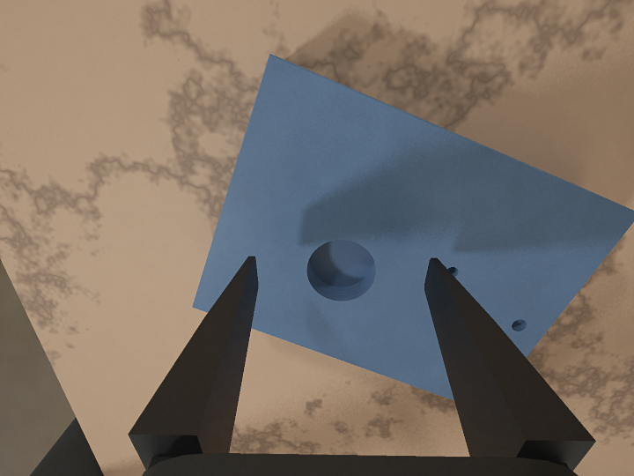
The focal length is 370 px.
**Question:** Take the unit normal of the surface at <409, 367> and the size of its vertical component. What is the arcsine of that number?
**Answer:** 90 deg

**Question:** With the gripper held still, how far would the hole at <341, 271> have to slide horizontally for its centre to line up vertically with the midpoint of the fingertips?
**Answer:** 13 mm

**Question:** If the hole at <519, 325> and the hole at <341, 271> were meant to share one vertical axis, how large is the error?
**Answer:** 101 mm

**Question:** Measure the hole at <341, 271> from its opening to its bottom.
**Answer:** 15 mm

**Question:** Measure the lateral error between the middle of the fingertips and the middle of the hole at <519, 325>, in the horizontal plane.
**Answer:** 105 mm

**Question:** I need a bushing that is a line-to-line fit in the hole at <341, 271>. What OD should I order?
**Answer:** 36 mm

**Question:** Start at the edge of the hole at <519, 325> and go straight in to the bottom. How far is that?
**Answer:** 5 mm

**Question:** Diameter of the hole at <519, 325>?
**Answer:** 8 mm

